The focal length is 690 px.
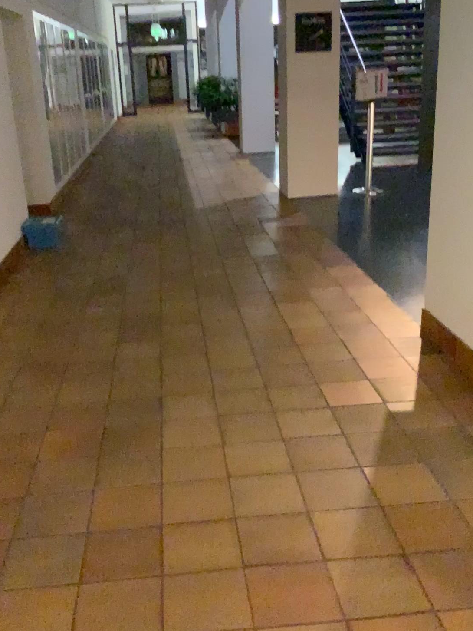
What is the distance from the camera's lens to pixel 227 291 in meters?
4.83

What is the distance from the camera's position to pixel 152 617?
1970 mm

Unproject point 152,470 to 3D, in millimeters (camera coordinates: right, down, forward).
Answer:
(-330, 604, 2704)

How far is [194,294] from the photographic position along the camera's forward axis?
4.80 metres

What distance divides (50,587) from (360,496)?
109 centimetres

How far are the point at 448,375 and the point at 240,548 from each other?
1599 mm

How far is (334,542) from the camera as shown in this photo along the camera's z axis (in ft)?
7.39

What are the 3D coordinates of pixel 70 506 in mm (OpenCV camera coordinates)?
(-596, 685, 2485)

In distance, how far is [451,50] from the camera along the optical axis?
10.8 feet

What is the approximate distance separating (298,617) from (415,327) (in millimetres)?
2319

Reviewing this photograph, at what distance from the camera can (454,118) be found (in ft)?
10.9

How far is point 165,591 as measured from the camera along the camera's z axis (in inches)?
81.3

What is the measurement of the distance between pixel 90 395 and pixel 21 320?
4.17 ft

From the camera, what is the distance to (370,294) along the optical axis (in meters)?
4.60

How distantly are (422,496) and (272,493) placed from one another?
52 cm

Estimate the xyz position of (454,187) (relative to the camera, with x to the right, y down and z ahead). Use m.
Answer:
(1.06, -0.62, 3.38)

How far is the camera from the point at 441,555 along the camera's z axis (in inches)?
85.7

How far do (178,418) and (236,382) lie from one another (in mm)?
447
